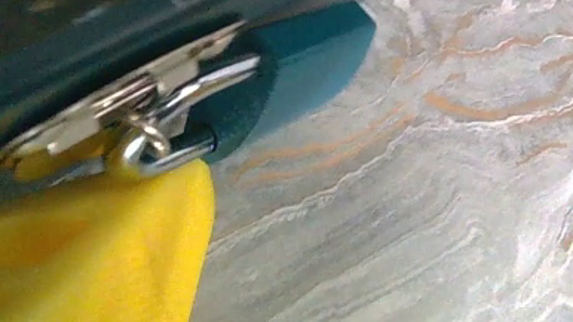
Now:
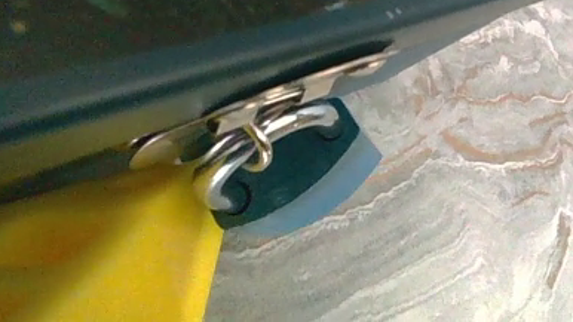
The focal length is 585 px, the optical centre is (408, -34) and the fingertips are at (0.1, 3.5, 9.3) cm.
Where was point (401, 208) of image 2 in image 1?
[373, 187]
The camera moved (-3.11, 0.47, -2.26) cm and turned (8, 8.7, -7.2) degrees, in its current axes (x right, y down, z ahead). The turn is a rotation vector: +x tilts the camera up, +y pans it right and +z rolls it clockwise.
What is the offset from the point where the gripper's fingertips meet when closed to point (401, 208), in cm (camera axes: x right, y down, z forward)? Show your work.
Same point in image 1: (373, 187)
Lens distortion: small
With the camera's turn undone = (373, 187) rotated by (-8, -8.7, 7.2) degrees = (241, 281)
Disparity in x = 241 − 401 = -160 px
Pixels from centre = 241 − 408 = -167 px
Depth = (focal length × move right − pixels from centre × move ahead) ÷ disparity = (585 × (-3.11) − (-167) × (-2.26)) ÷ (-160) = (-1819.35 − 377.42) ÷ (-160) = -2196.77 ÷ (-160) = 13.7 cm
Right of the camera = (x − centre x) × depth ÷ focal length = (401 − 408) × 13.7 ÷ 585 = -0.2 cm
Down from the camera = (y − centre y) × depth ÷ focal length = (208 − (-34)) × 13.7 ÷ 585 = 5.7 cm
From the fingertips = (right, down, depth) − fingertips = (-0.2, 5.7, 13.7) − (0.1, 3.5, 9.3) = (-0.3, 2.2, 4.4) cm
Between the fingers? no
